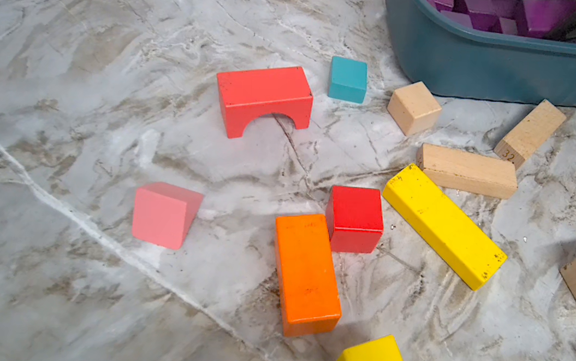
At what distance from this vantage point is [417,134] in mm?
283

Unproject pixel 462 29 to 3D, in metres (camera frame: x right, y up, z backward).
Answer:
(0.120, 0.094, -0.252)

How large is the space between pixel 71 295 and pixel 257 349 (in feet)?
0.32

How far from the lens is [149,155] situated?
0.25 m

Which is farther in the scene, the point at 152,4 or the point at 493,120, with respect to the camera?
the point at 152,4

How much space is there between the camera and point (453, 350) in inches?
7.69

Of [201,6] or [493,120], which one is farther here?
[201,6]

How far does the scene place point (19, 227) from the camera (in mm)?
221

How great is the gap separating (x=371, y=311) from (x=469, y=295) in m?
0.07

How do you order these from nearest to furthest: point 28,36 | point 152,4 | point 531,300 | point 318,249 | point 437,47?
point 318,249
point 531,300
point 437,47
point 28,36
point 152,4

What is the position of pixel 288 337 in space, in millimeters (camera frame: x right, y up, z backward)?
(1, -81, -195)

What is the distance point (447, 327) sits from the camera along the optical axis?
0.20 metres

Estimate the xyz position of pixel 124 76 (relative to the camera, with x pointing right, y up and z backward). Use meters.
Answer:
(-0.108, 0.062, -0.285)

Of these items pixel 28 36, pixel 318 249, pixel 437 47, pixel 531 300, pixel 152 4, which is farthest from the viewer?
pixel 152 4

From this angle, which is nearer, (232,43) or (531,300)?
(531,300)

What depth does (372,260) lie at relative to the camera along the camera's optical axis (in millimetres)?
223

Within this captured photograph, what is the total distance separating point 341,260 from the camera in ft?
0.73

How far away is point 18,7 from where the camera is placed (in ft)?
1.01

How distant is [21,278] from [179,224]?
3.12 inches

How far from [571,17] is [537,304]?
212mm

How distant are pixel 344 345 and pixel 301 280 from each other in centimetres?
4.7

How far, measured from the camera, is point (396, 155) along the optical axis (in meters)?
0.27

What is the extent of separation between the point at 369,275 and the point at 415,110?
0.12m
